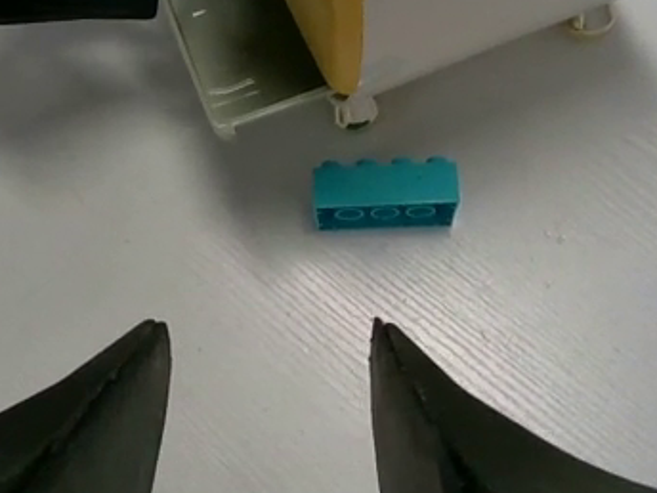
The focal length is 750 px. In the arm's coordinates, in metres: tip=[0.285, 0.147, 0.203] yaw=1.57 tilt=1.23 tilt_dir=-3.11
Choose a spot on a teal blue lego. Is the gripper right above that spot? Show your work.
Teal blue lego: pixel (403, 193)
Going straight down, the gripper lands at: (316, 442)
Offset right in the picture ≈ 0.039 m
Offset up in the picture ≈ 0.102 m
Picture right, in the arm's axes = (cos(yaw), sin(yaw)) = (cos(1.57), sin(1.57)) = (0.001, 1.000)
Picture up, in the arm's axes = (-sin(yaw), cos(yaw)) = (-1.000, 0.001)
Move = offset right · picture right + offset up · picture up = 0.039 · (0.001, 1.000) + 0.102 · (-1.000, 0.001) = (-0.102, 0.039) m
Goal = tip + move = (0.285, 0.147) + (-0.102, 0.039) = (0.183, 0.186) m
Length of the move = √((-0.102)² + 0.039²) = 0.109 m
Lined up (within 0.02 m)? 0.109 ≥ 0.02, so no
